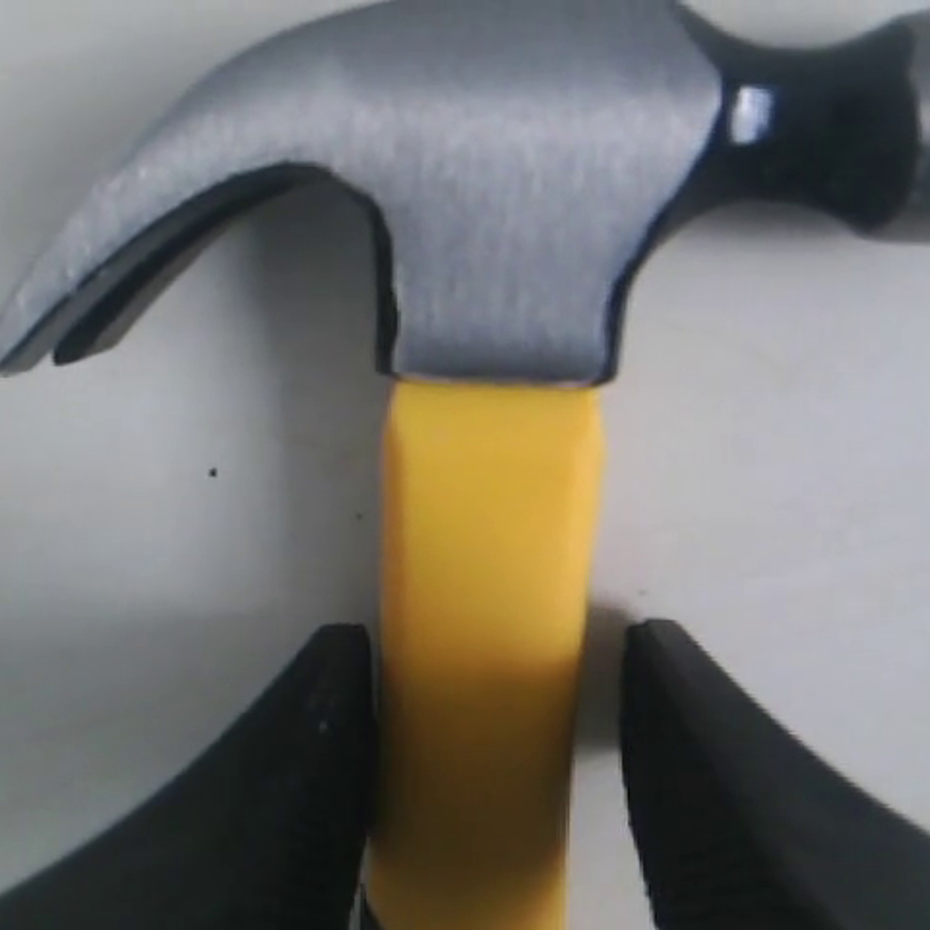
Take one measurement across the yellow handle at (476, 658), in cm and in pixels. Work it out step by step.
True size ~ 2.1 cm
Endpoints: (381, 655), (579, 663)
Size in the image = sqrt((579 - 381)**2 + (663 - 655)**2) = 198 px
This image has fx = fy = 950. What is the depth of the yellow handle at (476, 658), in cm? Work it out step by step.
Distance = focal length * true size / size in the image = 950 * 2.1 / 198 = 10.1 cm
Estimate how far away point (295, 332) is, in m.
0.123
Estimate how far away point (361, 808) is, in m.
0.109
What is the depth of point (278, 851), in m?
0.073
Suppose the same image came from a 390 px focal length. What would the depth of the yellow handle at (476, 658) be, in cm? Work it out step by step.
Distance = focal length * true size / size in the image = 390 * 2.1 / 198 = 4.1 cm
